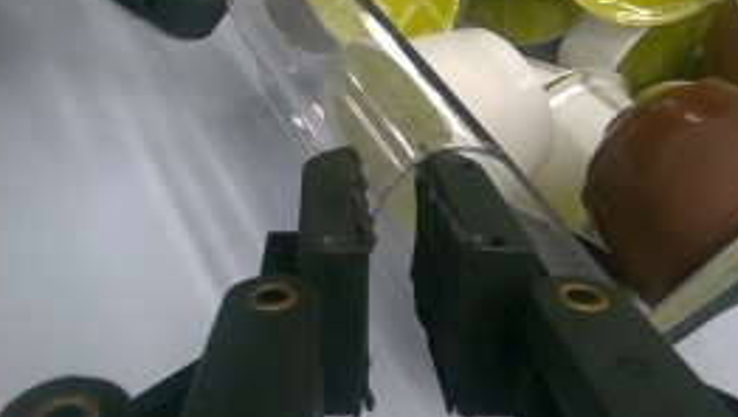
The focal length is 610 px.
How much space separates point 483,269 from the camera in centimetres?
7.6

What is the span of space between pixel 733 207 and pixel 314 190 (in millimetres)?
65

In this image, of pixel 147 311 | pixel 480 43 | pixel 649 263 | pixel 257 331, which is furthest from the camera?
pixel 147 311

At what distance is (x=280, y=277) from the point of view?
0.07 metres

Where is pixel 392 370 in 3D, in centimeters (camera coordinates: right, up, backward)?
(0.7, -4.7, -18.4)

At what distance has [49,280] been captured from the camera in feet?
0.63

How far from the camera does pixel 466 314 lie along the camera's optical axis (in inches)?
3.09

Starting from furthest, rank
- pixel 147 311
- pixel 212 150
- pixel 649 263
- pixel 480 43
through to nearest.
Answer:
pixel 212 150 → pixel 147 311 → pixel 480 43 → pixel 649 263

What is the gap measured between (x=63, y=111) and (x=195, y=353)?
0.356 ft

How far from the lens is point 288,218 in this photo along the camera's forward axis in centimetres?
20.5

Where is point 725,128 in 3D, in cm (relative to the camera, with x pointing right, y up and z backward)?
(5.9, 1.3, -10.4)

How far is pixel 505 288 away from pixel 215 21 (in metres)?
0.13

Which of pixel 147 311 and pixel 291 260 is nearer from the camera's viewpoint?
pixel 291 260

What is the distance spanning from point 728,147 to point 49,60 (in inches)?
9.12

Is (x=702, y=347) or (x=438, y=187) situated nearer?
(x=438, y=187)

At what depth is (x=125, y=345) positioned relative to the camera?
18.4cm

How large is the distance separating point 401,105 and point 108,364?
0.418ft

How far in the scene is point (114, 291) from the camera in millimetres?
191

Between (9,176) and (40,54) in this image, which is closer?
(9,176)

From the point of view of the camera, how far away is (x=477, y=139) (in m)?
0.10

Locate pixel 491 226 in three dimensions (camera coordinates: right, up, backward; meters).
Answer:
(0.016, -0.002, -0.080)

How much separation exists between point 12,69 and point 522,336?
232 mm

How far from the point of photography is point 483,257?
0.248 ft
